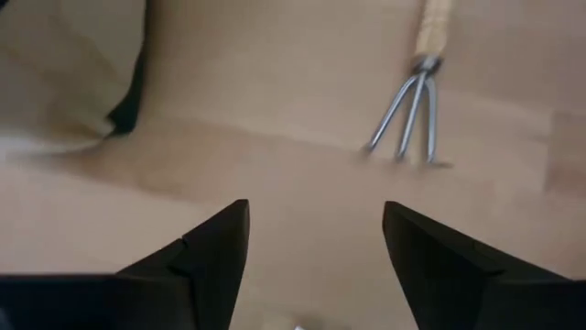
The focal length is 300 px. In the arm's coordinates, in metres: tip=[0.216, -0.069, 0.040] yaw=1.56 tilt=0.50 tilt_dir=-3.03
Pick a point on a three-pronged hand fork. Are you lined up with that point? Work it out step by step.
Three-pronged hand fork: pixel (408, 115)
Spot straight below the gripper: (317, 210)
Offset right in the picture ≈ 0.051 m
Offset up in the picture ≈ 0.054 m
Picture right, in the arm's axes = (cos(yaw), sin(yaw)) = (cos(1.56), sin(1.56)) = (0.011, 1.000)
Picture up, in the arm's axes = (-sin(yaw), cos(yaw)) = (-1.000, 0.011)
Move = offset right × picture right + offset up × picture up = 0.051 × (0.011, 1.000) + 0.054 × (-1.000, 0.011) = (-0.053, 0.052) m
Goal = tip + move = (0.216, -0.069) + (-0.053, 0.052) = (0.163, -0.017) m
Length of the move = √((-0.053)² + 0.052²) = 0.074 m
Lined up (within 0.02 m)? 0.074 ≥ 0.02, so no
